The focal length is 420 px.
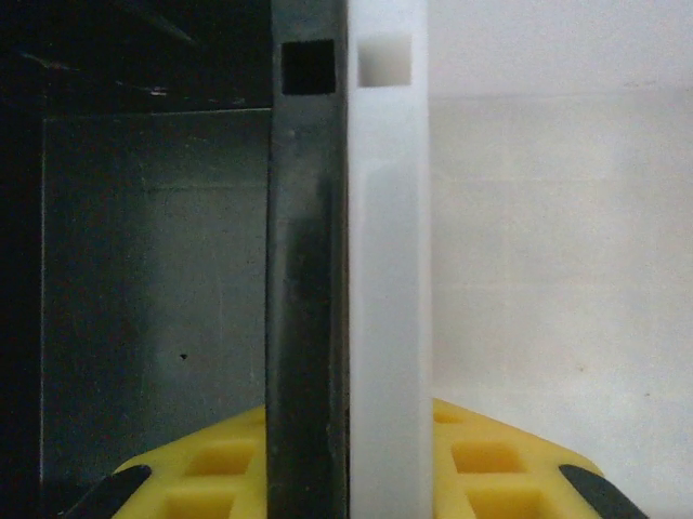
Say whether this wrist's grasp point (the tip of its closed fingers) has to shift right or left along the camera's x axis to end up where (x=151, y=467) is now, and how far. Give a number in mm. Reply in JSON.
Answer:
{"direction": "left", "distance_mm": 31}

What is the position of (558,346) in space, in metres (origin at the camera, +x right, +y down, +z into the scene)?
(0.061, 0.025, 0.122)

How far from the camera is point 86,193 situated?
13.5 centimetres

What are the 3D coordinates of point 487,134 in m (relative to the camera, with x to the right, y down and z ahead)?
(0.041, -0.037, 0.125)

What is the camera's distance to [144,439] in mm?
132

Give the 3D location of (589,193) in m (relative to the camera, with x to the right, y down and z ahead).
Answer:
(0.070, -0.019, 0.122)

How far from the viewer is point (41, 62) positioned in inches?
4.10

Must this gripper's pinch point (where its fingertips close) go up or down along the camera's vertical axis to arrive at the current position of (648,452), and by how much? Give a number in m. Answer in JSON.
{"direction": "down", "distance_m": 0.020}

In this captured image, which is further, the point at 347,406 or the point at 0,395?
the point at 0,395

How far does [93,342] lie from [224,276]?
0.05 m

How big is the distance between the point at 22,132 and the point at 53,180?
1.6cm

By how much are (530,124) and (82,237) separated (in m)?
0.14

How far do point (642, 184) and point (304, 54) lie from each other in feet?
0.37

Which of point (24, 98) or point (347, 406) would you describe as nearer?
point (347, 406)

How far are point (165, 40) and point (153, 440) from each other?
0.11 meters

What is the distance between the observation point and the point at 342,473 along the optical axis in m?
0.05

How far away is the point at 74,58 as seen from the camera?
0.335 ft

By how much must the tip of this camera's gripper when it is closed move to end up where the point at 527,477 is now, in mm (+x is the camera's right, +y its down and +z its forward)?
(24, -5, -34)

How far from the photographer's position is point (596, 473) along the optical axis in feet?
0.20

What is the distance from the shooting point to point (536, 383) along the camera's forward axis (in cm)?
12.3

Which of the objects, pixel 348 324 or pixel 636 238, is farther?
pixel 636 238

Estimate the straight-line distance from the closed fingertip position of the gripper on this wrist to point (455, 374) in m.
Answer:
0.04

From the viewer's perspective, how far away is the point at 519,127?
0.12m

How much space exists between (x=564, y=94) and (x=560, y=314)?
0.06 m

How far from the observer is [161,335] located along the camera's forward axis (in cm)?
13.1
